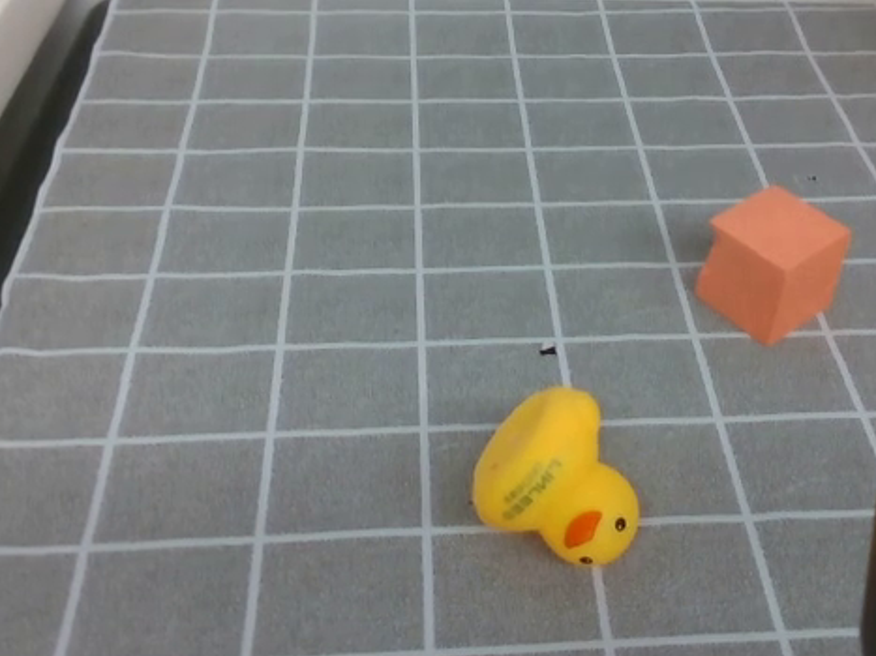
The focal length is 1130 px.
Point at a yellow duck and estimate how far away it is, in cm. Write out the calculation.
Pixel: (544, 480)
Opposite edges: (492, 438), (638, 504)
Apparent span = √((638 − 492)² + (504 − 438)²) = 160 px
Physical span ≈ 4.9 cm
Depth = focal length × physical span ÷ apparent span = 1130 × 4.9 ÷ 160 = 34.6 cm
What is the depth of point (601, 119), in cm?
54.2
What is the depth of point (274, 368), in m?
0.403
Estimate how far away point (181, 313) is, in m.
0.422
